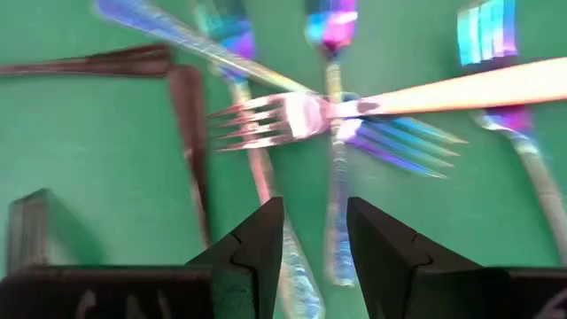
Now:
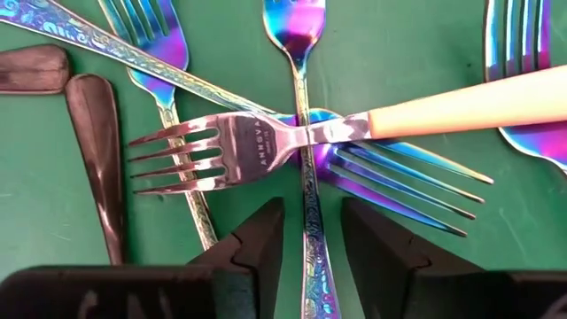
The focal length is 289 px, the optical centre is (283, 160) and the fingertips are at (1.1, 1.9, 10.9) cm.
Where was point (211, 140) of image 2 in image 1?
[271, 112]
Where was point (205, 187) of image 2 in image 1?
[265, 144]
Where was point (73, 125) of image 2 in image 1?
[171, 101]
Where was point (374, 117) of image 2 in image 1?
[386, 98]
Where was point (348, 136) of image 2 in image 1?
[368, 112]
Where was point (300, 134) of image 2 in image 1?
[335, 109]
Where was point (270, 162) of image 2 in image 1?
[313, 128]
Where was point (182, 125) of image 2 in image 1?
[251, 101]
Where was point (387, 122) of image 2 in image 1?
[396, 102]
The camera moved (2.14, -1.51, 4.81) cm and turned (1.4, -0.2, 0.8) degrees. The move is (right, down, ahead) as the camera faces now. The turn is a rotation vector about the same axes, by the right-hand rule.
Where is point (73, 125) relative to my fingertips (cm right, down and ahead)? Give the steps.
Same point in image 1: (171, 101)
Lens distortion: small
Without the rotation = (171, 101) rotated by (-1.4, 0.2, -0.8) degrees = (172, 110)
Parallax in x = 172 - 73 = 99 px
Pixels from centre = 172 - 283 = -111 px
Depth = (focal length * move right - pixels from centre * move ahead) / parallax = (289 * 2.14 - (-111) * 4.81) / 99 = (618.46 - (-533.91)) / 99 = 1152.37 / 99 = 11.6 cm
Right of the camera ~ -8.6 cm
Down from the camera ~ -1.4 cm
Offset = (right, down, depth) - fingertips = (-8.6, -1.4, 11.6) - (1.1, 1.9, 10.9) = (-9.7, -3.3, 0.7) cm
Between the fingers? no
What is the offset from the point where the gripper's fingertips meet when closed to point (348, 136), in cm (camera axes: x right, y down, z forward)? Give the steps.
Same point in image 1: (368, 112)
Lens distortion: small
Without the rotation = (368, 112) rotated by (-1.4, 0.2, -0.8) degrees = (368, 118)
Parallax in x = 368 - 348 = 20 px
Pixels from centre = 368 - 283 = 85 px
Depth = (focal length * move right - pixels from centre * move ahead) / parallax = (289 * 2.14 - 85 * 4.81) / 20 = (618.46 - 408.85) / 20 = 209.61 / 20 = 10.5 cm
Right of the camera = (x - centre x) * depth / focal length = (348 - 283) * 10.5 / 289 = 2.4 cm
Down from the camera = (y - centre y) * depth / focal length = (136 - 160) * 10.5 / 289 = -0.9 cm
Offset = (right, down, depth) - fingertips = (2.4, -0.9, 10.5) - (1.1, 1.9, 10.9) = (1.3, -2.8, -0.4) cm
Between the fingers? no
